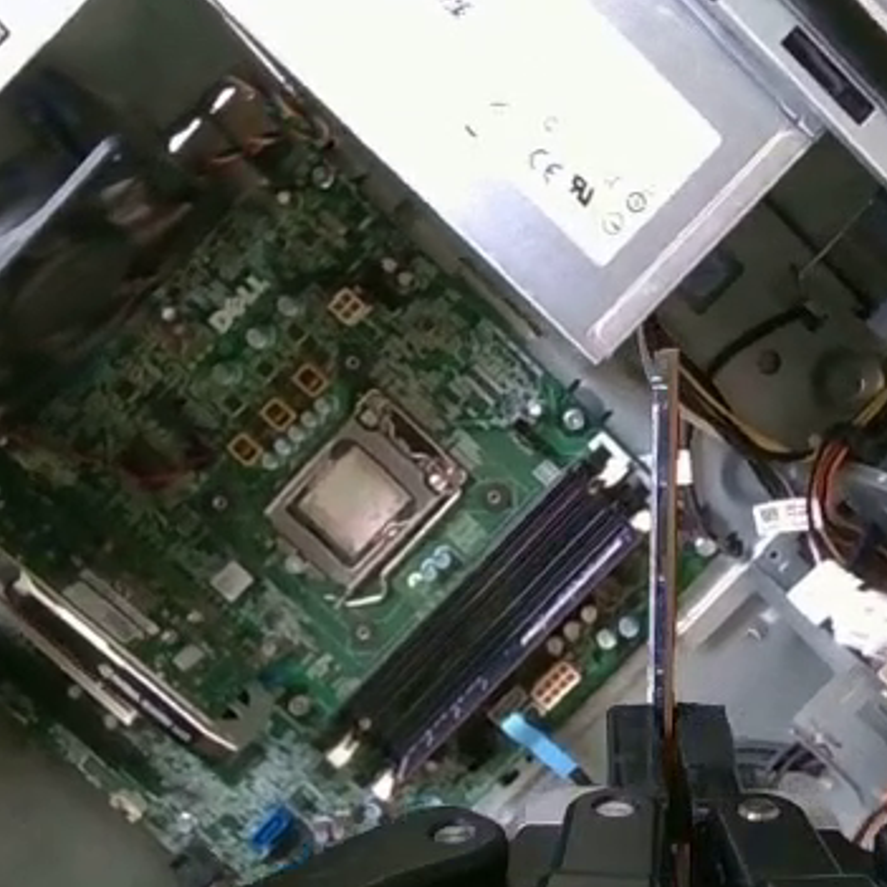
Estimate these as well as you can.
**Question:** What's the grasp width for the processor socket seen at (380, 483)?
A: 6.7 cm B: 4.1 cm
**Answer:** A

**Question:** From where this photo was taken, how far away is the processor socket seen at (380, 483)?
A: 38.4 cm B: 55.3 cm
**Answer:** A

